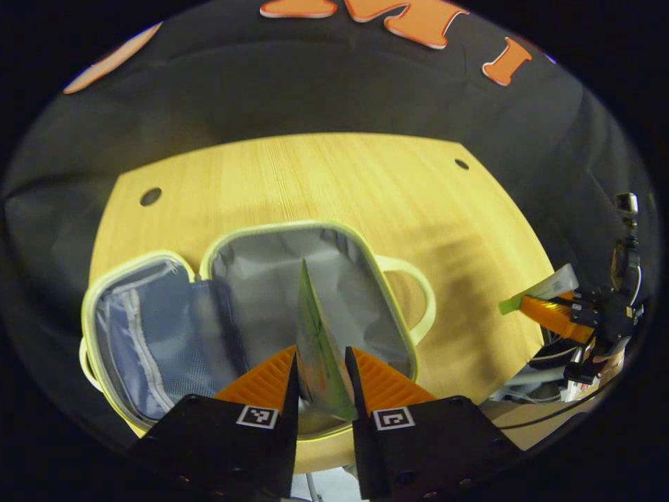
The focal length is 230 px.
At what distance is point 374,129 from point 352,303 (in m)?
0.52

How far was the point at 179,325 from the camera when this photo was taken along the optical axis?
0.22 metres

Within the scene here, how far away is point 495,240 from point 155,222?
29.87 inches

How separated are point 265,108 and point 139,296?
0.46 metres

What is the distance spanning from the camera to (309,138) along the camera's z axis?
1.633 ft

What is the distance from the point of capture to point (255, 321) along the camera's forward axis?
266mm

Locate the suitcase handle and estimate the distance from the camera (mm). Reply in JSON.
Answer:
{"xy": [420, 279], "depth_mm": 302}

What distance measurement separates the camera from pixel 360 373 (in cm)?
10.4

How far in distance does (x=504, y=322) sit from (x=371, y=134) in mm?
626

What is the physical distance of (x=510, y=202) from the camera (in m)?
0.58

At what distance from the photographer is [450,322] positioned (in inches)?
12.44

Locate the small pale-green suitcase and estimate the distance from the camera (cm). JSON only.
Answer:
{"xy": [260, 275], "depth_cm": 30.9}

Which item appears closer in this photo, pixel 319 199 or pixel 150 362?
pixel 150 362

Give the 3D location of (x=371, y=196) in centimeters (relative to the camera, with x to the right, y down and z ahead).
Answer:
(7.6, -12.6, 44.2)

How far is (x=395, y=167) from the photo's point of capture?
1.668 ft

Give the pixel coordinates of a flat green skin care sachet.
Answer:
(313, 324)

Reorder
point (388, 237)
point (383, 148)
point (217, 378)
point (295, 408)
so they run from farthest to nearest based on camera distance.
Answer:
point (383, 148) > point (388, 237) > point (217, 378) > point (295, 408)

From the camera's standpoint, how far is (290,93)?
0.35 m

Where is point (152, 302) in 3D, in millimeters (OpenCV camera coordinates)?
(-255, 81, 230)

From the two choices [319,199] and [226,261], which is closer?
[226,261]
